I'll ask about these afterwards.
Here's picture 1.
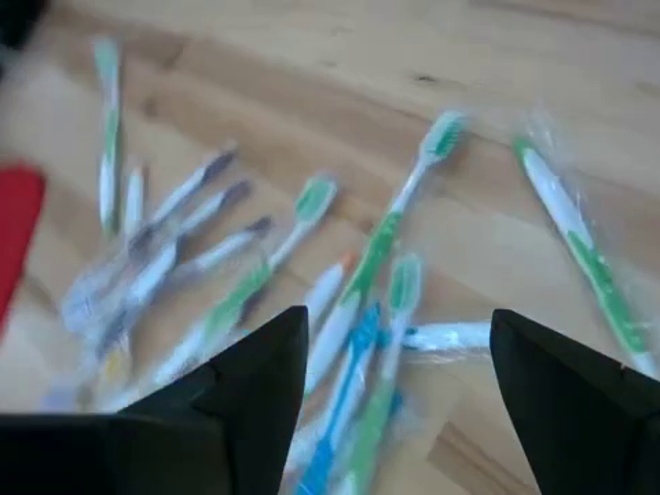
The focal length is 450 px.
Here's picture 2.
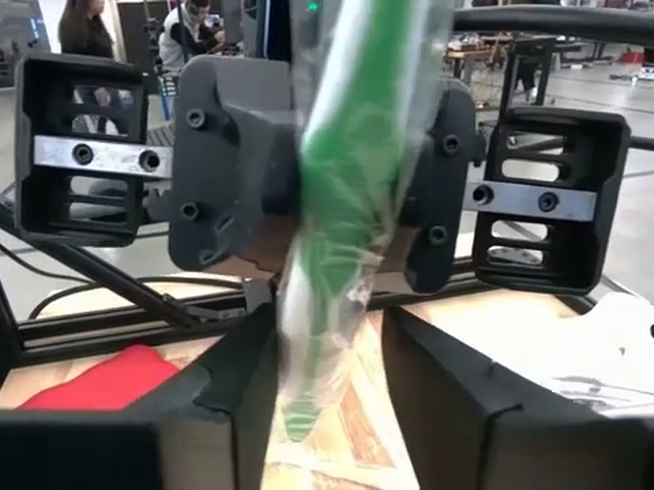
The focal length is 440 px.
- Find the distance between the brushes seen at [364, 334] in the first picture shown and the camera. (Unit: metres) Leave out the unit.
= 0.246
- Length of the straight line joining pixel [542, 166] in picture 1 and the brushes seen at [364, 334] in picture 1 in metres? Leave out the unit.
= 0.131
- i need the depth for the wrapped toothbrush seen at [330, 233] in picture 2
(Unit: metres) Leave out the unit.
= 0.083
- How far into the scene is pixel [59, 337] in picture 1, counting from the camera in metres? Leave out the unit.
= 0.411
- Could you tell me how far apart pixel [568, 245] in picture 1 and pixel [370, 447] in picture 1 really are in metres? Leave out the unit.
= 0.146
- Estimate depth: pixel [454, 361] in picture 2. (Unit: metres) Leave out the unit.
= 0.076
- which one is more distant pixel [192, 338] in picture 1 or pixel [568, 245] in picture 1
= pixel [192, 338] in picture 1
